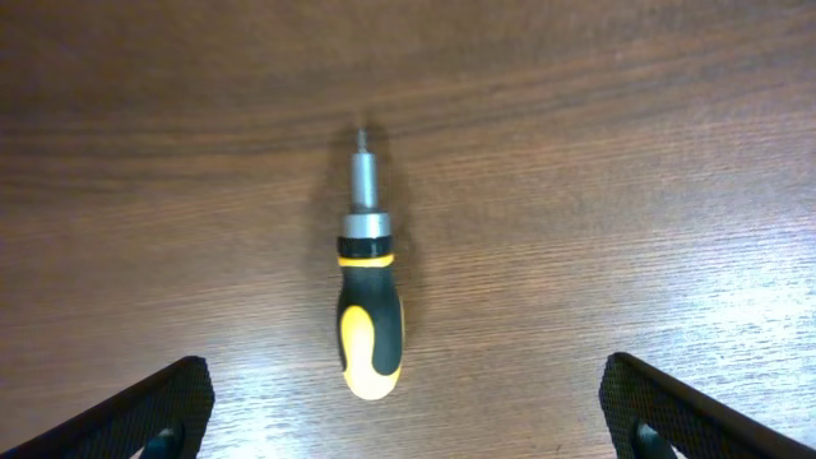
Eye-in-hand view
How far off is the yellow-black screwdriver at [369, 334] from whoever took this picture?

17.3cm

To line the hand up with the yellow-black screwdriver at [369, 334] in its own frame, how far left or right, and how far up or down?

left 1.6cm / down 4.3cm

